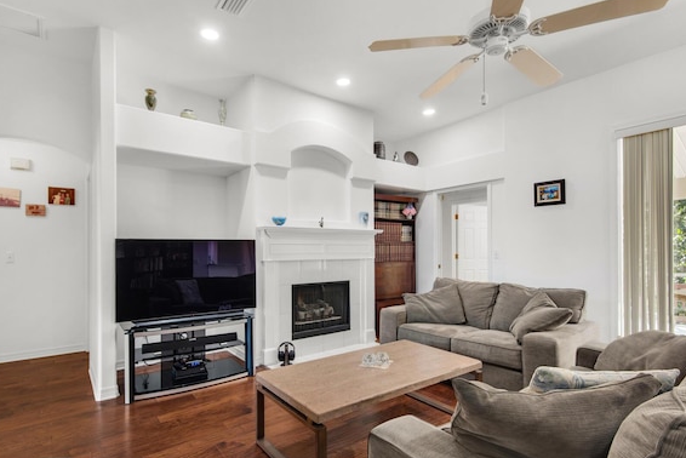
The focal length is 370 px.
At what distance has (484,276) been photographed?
6074 millimetres

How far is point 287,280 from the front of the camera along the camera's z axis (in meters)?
3.99

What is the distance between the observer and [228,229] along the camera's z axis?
4.38 metres

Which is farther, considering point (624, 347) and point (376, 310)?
point (376, 310)

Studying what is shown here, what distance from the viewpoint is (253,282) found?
368 cm

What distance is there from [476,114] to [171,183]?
3981mm

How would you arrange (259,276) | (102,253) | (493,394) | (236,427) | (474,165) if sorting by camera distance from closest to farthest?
(493,394), (236,427), (102,253), (259,276), (474,165)

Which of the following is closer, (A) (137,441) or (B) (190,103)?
(A) (137,441)

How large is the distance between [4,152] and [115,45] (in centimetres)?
196

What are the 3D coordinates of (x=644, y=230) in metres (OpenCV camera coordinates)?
(2.83, 0.02, 3.55)

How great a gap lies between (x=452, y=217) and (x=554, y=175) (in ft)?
5.73

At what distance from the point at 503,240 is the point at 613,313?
138 centimetres

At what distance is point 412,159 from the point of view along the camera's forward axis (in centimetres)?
592

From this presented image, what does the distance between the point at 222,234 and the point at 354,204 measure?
1660mm

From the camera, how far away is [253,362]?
3.57 metres

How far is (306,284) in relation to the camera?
4132 millimetres

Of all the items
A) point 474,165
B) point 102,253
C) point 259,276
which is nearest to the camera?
point 102,253

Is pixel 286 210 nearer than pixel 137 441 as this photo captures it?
No

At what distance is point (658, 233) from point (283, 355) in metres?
3.68

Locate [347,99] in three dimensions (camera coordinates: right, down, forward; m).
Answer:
(0.05, -1.57, 4.55)

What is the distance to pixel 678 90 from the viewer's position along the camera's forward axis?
11.0 feet

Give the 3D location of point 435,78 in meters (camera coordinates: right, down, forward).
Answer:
(0.98, -1.60, 4.00)

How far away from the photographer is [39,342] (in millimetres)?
3974
